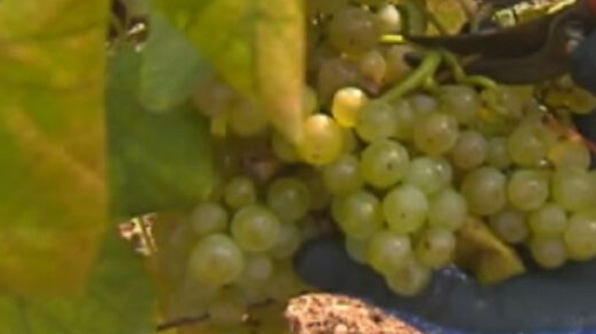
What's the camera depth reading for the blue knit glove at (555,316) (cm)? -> Around 94.0 cm.
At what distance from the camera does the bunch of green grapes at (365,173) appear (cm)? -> About 84.8 cm.
